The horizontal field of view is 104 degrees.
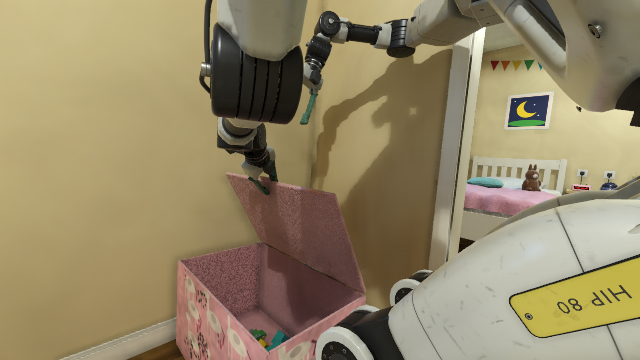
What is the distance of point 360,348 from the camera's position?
11.92 inches

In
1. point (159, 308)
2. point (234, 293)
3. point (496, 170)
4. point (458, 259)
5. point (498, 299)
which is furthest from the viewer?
point (496, 170)

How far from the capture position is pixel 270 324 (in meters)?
1.111

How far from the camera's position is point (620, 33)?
0.168 meters

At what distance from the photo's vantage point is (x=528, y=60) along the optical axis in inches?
127.78

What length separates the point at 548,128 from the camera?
3117mm

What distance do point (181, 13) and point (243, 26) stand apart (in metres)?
0.900

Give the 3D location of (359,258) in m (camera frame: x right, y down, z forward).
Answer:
(0.191, 0.380, 1.211)

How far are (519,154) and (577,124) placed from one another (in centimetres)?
62.4

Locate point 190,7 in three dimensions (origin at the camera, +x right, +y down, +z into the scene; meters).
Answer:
(-0.473, -0.631, 0.914)

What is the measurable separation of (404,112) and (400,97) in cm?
6.8

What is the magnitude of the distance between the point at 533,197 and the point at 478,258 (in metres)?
2.411

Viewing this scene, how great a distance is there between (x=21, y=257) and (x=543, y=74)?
15.298ft

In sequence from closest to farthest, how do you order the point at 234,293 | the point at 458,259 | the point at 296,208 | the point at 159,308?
the point at 458,259, the point at 296,208, the point at 159,308, the point at 234,293

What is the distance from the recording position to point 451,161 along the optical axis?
0.901m

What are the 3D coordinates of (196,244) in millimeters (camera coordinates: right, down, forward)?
(-506, 264, 1025)

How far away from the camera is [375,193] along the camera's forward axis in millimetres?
1144

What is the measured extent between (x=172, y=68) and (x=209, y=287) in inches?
33.90

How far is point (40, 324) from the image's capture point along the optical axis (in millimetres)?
732

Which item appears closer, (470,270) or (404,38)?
(470,270)

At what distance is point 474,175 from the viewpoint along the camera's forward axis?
143.47 inches

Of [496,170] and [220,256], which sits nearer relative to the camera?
[220,256]

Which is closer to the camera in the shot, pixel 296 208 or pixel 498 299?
pixel 498 299
